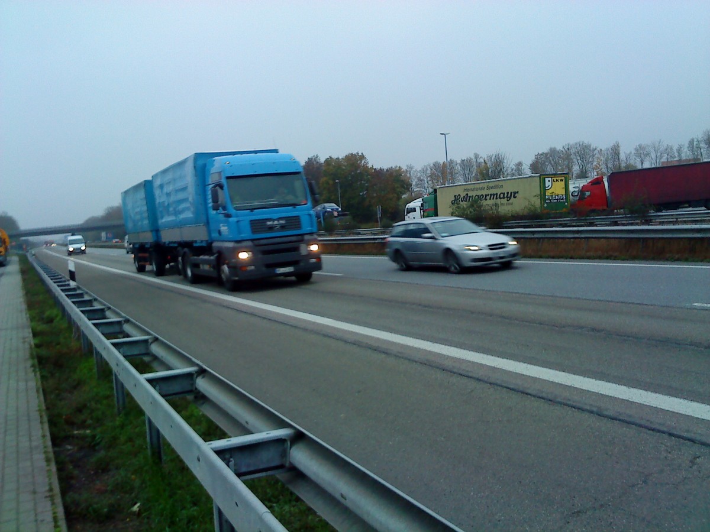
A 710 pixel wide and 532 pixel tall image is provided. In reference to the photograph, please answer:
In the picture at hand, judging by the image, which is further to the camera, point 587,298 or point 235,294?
point 235,294

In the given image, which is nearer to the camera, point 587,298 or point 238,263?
point 587,298

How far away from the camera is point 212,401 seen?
5027mm

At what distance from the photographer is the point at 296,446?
3.64 metres

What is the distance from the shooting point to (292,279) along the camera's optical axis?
2003 cm

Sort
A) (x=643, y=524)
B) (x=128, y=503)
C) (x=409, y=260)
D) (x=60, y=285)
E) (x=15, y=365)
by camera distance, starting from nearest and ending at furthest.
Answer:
(x=643, y=524)
(x=128, y=503)
(x=15, y=365)
(x=60, y=285)
(x=409, y=260)

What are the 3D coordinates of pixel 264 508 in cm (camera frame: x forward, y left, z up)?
(264, 37, -100)

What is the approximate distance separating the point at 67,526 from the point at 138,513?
482 mm

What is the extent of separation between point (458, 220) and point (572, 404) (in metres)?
12.9

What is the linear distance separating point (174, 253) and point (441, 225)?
1109 cm

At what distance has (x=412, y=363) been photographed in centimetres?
765

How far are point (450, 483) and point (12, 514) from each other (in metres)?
3.05

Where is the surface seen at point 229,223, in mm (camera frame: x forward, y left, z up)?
(16484, 3228, 1101)

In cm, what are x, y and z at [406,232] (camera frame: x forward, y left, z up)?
(1883, -150, 100)

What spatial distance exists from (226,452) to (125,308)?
46.2 ft

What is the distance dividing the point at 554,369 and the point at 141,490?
4.20m

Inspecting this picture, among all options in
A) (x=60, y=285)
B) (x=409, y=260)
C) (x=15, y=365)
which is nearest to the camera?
(x=15, y=365)

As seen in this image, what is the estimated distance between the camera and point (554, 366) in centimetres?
691

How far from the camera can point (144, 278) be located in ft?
87.9

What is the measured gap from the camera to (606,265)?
53.1ft

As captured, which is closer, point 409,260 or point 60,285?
point 60,285

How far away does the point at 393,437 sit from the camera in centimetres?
530

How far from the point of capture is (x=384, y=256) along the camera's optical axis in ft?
87.6
